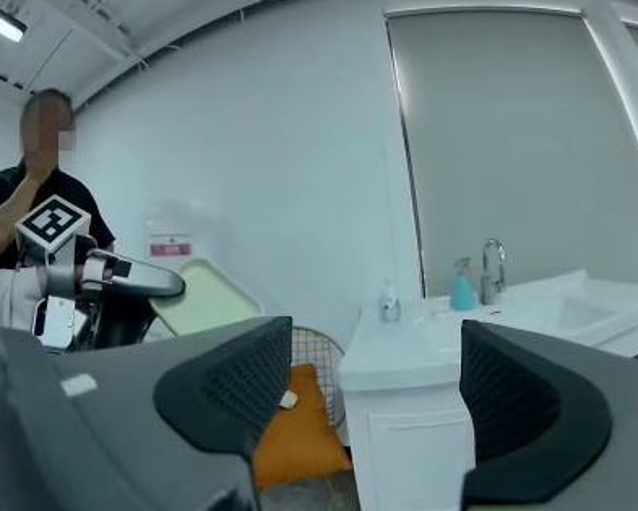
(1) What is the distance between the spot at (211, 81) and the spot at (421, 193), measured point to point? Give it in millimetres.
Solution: roughly 1470 millimetres
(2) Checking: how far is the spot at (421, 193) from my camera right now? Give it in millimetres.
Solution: 1024 millimetres.
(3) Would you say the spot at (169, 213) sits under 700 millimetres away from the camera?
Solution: No.
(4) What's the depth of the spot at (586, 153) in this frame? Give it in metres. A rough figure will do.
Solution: Estimated at 0.70 metres.
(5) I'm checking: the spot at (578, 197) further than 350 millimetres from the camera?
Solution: Yes.
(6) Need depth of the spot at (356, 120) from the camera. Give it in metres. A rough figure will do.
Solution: It's about 1.00 metres away.
